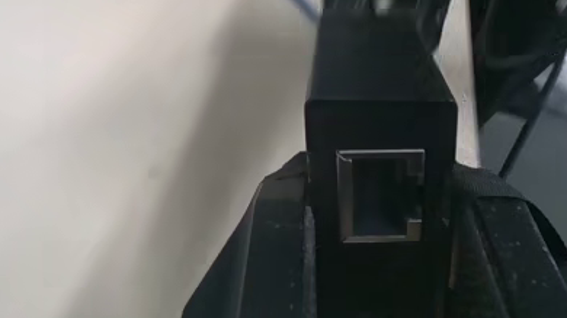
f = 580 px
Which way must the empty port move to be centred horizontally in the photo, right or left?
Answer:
Left.
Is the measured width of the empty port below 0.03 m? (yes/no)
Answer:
Yes.
